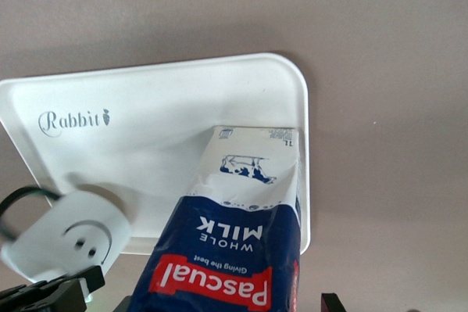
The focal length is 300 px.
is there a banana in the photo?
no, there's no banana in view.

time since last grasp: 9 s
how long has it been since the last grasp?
9 seconds

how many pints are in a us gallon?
8 pints

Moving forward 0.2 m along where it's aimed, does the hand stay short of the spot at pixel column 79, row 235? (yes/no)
no

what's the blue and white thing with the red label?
it's a carton of pascual whole milk.

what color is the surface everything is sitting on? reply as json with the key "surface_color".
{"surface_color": "greyish brown"}

